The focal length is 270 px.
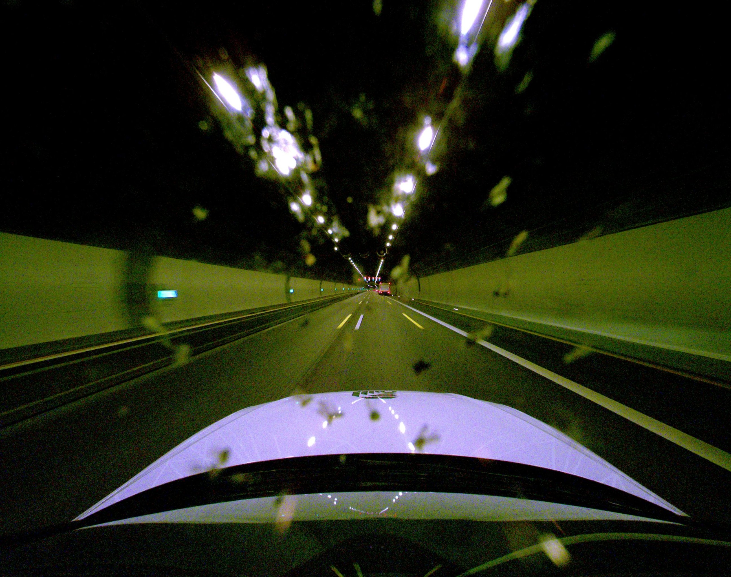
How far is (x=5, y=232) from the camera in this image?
7065 mm

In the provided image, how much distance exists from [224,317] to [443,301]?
19035 millimetres

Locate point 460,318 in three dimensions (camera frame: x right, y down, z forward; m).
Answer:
(4.50, 1.57, 13.69)

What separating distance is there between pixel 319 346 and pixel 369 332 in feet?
8.86

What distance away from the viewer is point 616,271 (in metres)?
7.96

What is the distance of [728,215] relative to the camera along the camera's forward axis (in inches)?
209

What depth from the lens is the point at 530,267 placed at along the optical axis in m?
12.2

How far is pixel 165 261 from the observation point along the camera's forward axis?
12.6 m

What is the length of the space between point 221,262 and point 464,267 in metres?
16.5

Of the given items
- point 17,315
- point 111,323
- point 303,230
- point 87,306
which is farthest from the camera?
point 303,230

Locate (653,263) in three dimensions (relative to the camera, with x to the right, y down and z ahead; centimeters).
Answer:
(714, -58, 691)

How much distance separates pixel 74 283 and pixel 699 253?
17063 millimetres

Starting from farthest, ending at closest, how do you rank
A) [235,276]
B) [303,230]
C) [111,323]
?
[303,230] → [235,276] → [111,323]

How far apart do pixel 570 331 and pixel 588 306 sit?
40.6 inches

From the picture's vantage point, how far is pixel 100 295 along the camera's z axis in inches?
383

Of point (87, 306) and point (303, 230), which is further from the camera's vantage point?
point (303, 230)

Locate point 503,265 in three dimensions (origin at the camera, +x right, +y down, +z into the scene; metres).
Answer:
(7.07, -1.13, 14.51)

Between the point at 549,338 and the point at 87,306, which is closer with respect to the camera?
the point at 549,338

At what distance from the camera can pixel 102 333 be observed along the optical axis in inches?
374

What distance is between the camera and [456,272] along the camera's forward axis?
74.1 feet

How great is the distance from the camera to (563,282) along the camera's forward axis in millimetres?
10196

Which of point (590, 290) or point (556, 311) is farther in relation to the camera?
point (556, 311)

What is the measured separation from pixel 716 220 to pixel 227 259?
20246 millimetres
